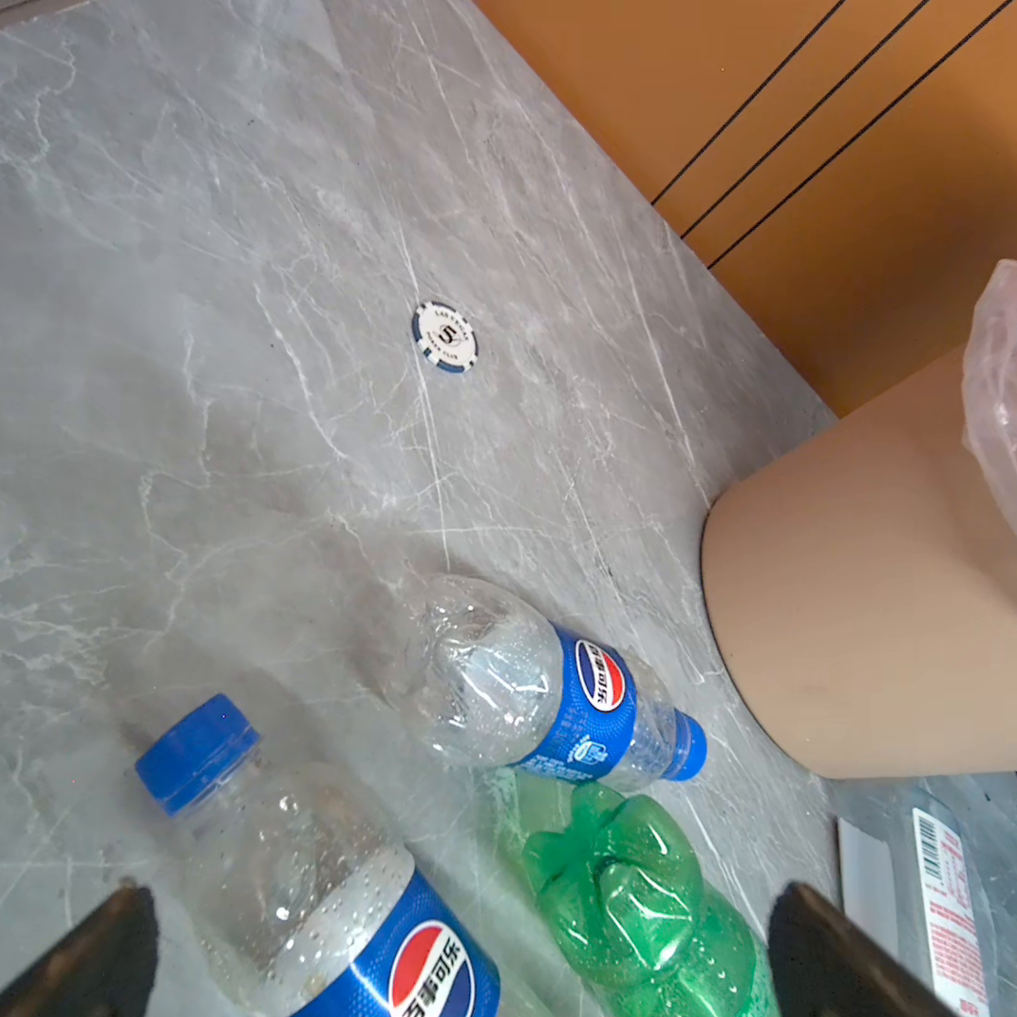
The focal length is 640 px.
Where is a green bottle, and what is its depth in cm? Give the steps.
Pixel: (655, 939)
Edges: (612, 1015), (744, 921)
Apparent size = √((744 − 612)² + (1015 − 921)²) = 162 px
Physical size ≈ 5.7 cm
Depth = focal length × physical size / apparent size = 640 × 5.7 / 162 = 22.5 cm
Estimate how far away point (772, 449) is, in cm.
50.2
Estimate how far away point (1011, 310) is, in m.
0.26
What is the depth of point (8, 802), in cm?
18.1
